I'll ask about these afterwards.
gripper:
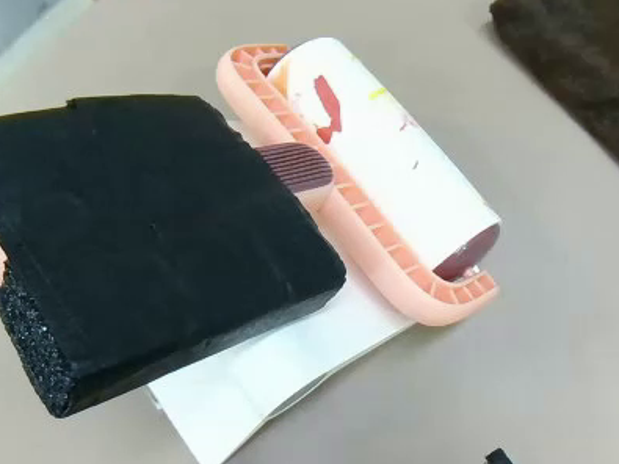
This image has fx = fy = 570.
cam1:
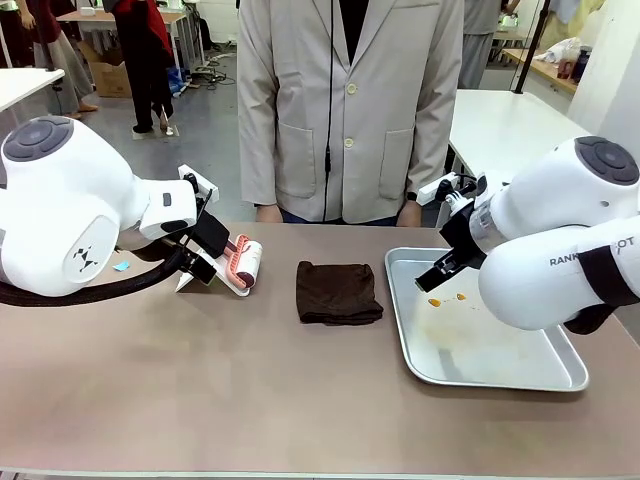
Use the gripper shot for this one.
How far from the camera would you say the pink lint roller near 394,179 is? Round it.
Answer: 0.20 metres.
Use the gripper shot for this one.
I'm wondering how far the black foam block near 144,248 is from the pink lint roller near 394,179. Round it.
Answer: 0.10 metres.
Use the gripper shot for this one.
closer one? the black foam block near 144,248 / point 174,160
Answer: The black foam block near 144,248.
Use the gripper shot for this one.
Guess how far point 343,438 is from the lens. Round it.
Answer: 0.23 metres.
